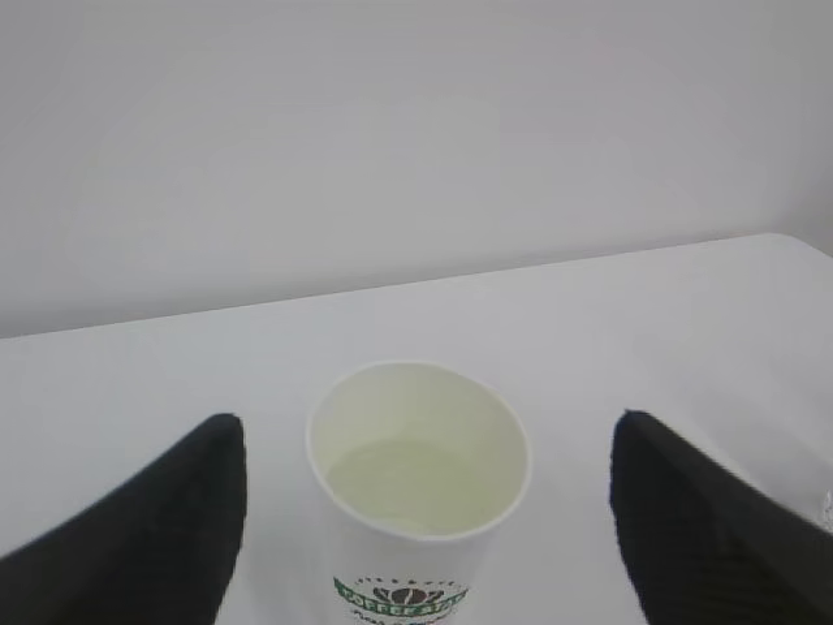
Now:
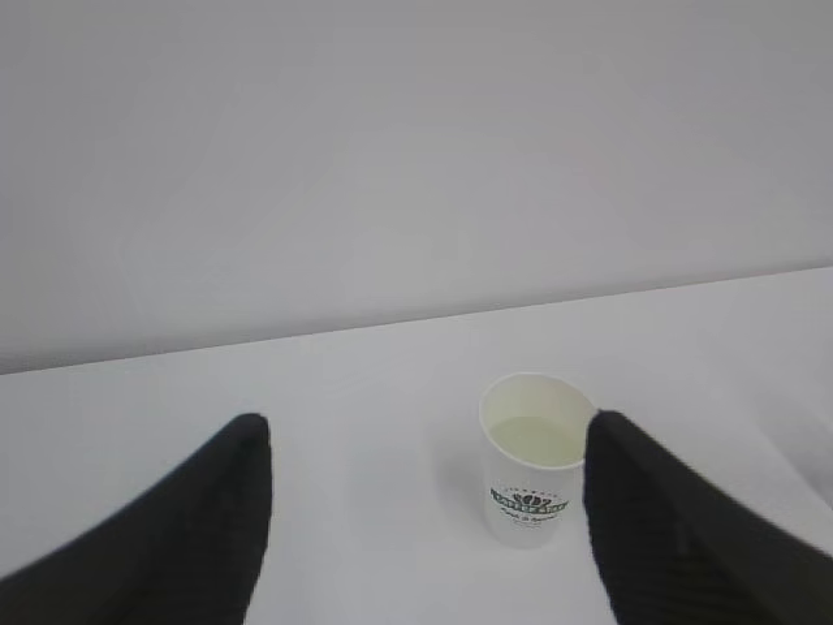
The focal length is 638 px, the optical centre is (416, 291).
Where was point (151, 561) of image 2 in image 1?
on the gripper
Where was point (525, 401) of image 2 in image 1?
[390, 412]
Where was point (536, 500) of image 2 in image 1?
[417, 595]
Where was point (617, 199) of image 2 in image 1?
[503, 138]
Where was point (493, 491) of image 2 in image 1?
[338, 583]
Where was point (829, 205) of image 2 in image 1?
[737, 161]
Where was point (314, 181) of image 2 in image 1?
[30, 69]
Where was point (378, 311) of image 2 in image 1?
[169, 299]
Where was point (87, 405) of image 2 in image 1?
out of view
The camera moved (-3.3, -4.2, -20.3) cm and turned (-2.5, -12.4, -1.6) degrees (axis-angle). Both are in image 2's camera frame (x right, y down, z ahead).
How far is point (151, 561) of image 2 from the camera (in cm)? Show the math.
Match in image 1: it moves with the camera, so can't triangulate
Depth ≈ 7.4 cm
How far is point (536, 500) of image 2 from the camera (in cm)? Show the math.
Match in image 1: (417, 595)
Lens distortion: small
Corrected for the turn = (417, 595) rotated by (2.5, 12.4, 1.6) degrees = (548, 570)
Shift in y = 570 - 500 = 70 px
Pixels from centre = 570 - 291 = 279 px
Depth = (focal length · move down - pixels from centre · move ahead) / shift = (638 · (-4.2) - 279 · (-20.3)) / 70 = (-2679.6 - (-5663.7)) / 70 = 2984.1 / 70 = 42.6 cm
